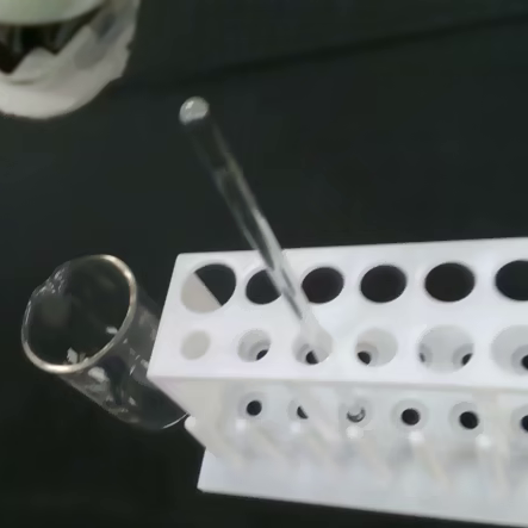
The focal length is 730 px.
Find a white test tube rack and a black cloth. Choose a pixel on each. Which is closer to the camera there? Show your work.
White test tube rack: at (453, 404), depth ≈ 37.0 cm
Black cloth: at (440, 131), depth ≈ 47.3 cm
Comparison: 37.0 < 47.3
Answer: white test tube rack
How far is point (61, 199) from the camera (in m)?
0.58
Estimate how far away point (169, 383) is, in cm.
35.2
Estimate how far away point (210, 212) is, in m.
0.51
